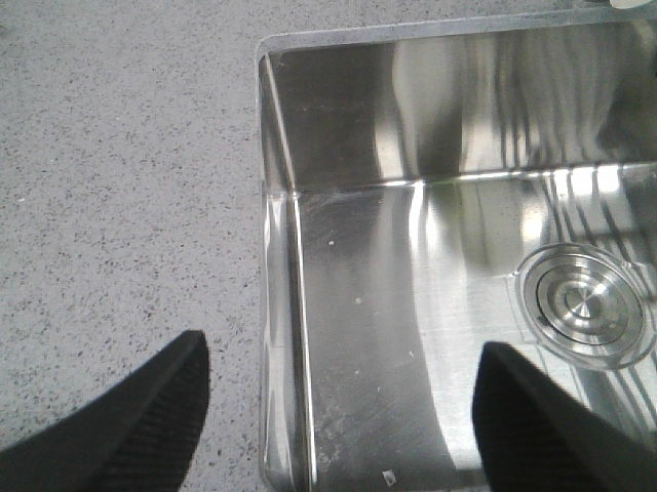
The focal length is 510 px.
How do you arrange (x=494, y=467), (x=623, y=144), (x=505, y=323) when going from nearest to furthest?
(x=494, y=467)
(x=505, y=323)
(x=623, y=144)

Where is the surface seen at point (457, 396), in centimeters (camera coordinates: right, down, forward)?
(12.4, 15.2, 45.1)

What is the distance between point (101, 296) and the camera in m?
0.291

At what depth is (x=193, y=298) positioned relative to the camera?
0.947 ft

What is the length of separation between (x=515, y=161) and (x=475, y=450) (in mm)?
304

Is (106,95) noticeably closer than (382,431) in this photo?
Yes

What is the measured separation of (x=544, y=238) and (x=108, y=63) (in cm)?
44.7

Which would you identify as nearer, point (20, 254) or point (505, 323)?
point (20, 254)

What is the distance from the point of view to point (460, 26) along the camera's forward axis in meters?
0.421

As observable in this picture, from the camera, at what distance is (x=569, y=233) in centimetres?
53.8

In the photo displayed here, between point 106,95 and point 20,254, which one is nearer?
point 20,254

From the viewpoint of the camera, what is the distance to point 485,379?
10.9 cm

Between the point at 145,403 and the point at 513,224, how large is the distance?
51.9cm

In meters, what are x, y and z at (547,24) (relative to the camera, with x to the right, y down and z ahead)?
(0.193, -0.168, 0.426)

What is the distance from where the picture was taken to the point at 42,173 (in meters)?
0.339

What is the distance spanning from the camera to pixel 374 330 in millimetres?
479

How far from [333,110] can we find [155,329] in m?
0.273

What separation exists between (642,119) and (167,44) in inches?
18.51

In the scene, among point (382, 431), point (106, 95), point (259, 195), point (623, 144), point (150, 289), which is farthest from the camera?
point (623, 144)

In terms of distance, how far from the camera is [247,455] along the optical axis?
24.8 cm

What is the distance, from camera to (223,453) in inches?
9.76

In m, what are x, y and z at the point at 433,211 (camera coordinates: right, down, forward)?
(0.127, -0.014, 0.550)

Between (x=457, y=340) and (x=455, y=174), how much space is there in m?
0.190
